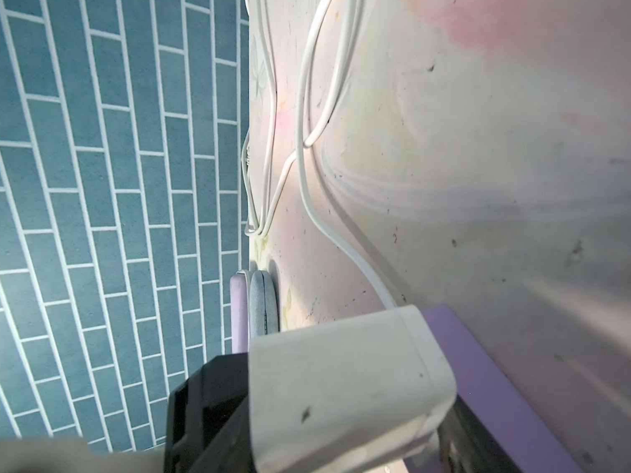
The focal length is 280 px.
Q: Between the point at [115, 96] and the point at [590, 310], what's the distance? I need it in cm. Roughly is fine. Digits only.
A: 61
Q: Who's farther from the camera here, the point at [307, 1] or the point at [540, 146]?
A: point at [307, 1]
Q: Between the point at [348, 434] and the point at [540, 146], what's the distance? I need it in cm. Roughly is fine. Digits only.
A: 10
